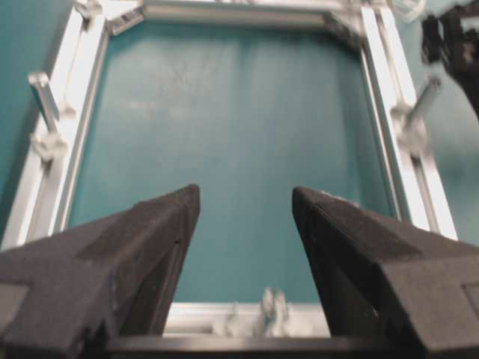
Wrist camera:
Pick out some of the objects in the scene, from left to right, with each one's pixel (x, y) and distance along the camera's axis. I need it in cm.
metal peg: [38, 81], 31.2 cm
silver aluminum frame: [41, 207], 32.8 cm
silver aluminum frame: [183, 319], 28.7 cm
metal peg: [432, 87], 34.1 cm

